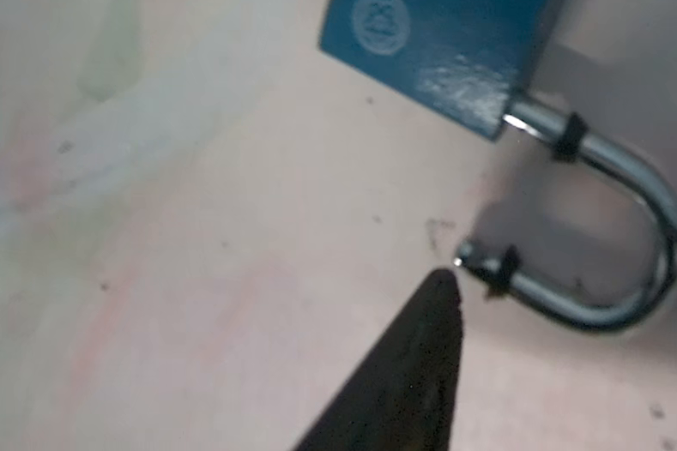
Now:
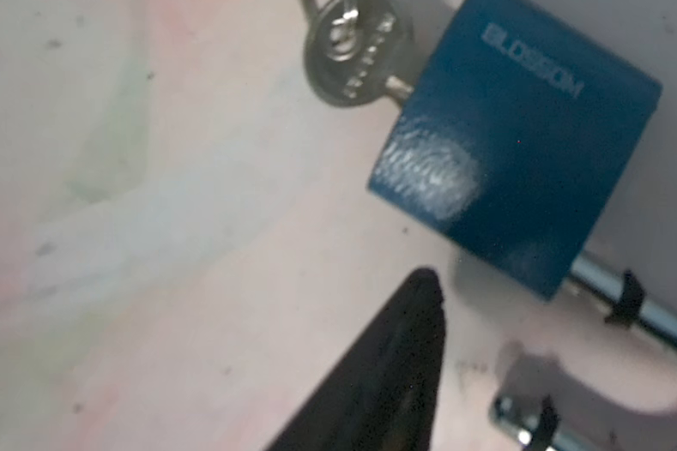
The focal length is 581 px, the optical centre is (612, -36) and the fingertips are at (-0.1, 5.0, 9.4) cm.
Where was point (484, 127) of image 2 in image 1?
out of view
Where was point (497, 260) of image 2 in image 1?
[442, 108]
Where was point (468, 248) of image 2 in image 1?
[414, 98]
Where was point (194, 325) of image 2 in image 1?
[193, 203]
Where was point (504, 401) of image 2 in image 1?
[466, 247]
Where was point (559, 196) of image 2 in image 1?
[494, 37]
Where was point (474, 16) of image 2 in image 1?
out of view
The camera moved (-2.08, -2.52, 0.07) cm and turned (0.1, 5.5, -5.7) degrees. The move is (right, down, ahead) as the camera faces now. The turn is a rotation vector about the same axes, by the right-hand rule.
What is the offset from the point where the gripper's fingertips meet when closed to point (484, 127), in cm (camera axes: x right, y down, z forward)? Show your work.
Match in image 1: out of view, so can't triangulate
Depth ≈ 8.8 cm
Right of the camera ≈ -2.0 cm
Down from the camera ≈ 2.3 cm
From the fingertips = (right, down, depth) - fingertips = (-2.0, 2.3, 8.8) - (-0.1, 5.0, 9.4) = (-1.9, -2.7, -0.6) cm
If I closed now, would that point be between the fingertips? no
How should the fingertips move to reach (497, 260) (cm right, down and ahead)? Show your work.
Match in image 1: (442, 108)
Lens distortion: small
With the camera's turn undone = (442, 108) rotated by (-0.1, -5.5, 5.7) degrees = (365, 93)
Disparity in y = 93 - 260 = -167 px
Pixels from centre = 93 - (-36) = 129 px
Depth = (focal length * move down - pixels from centre * move ahead) / disparity = (581 * (-2.52) - 129 * 0.07) / (-167) = (-1464.12 - 9.03) / (-167) = -1473.15 / (-167) = 8.8 cm
Right of the camera ≈ -1.8 cm
Down from the camera ≈ 4.2 cm
From the fingertips = (right, down, depth) - fingertips = (-1.8, 4.2, 8.8) - (-0.1, 5.0, 9.4) = (-1.7, -0.8, -0.6) cm
If I closed now, would that point be between the fingertips? maybe
